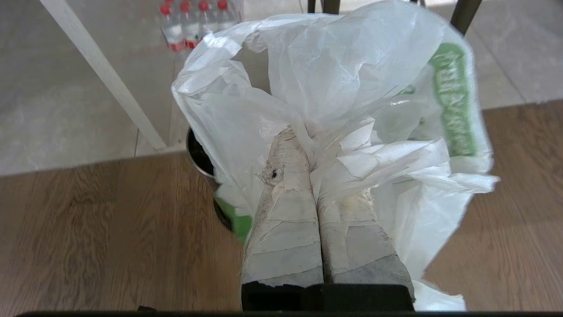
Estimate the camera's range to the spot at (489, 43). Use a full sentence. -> The spot at (489, 43) has a depth from the camera of 111.2 cm.
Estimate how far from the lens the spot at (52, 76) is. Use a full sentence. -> The depth at the spot at (52, 76) is 114.2 cm.
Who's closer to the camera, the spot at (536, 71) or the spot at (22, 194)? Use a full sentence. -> Of the spot at (536, 71) and the spot at (22, 194), the lower depth value goes to the spot at (22, 194).
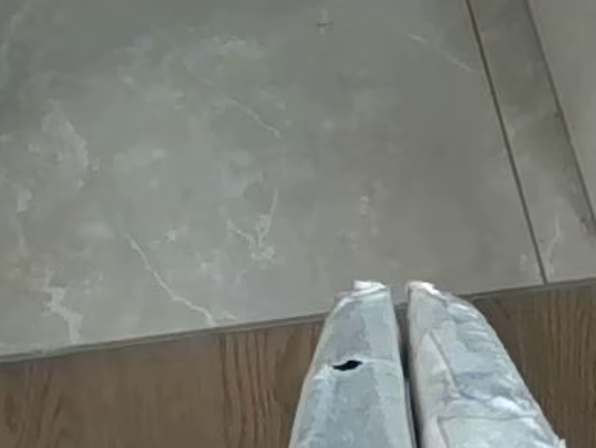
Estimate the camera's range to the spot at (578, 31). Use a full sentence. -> The spot at (578, 31) has a depth from the camera of 91.4 cm.
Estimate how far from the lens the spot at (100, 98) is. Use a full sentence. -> The depth at the spot at (100, 98) is 103.1 cm.
